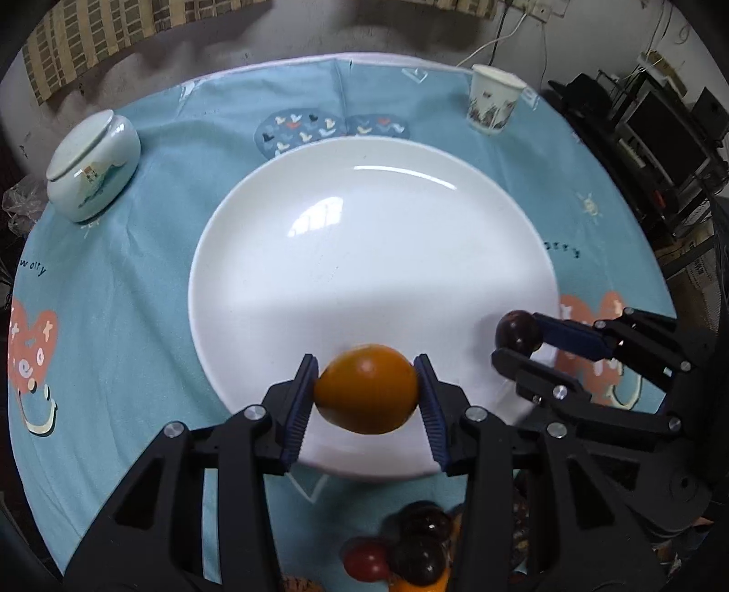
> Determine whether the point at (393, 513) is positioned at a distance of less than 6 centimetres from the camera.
no
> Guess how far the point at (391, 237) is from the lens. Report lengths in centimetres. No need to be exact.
Somewhere near 21 centimetres.
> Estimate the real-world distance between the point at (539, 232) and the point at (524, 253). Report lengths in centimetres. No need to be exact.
They're about 7 centimetres apart.
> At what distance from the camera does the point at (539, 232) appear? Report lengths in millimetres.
It's 236 millimetres away.
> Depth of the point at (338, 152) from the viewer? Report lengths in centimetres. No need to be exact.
About 22 centimetres from the camera.
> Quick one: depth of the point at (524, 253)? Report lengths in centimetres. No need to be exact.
Approximately 20 centimetres.
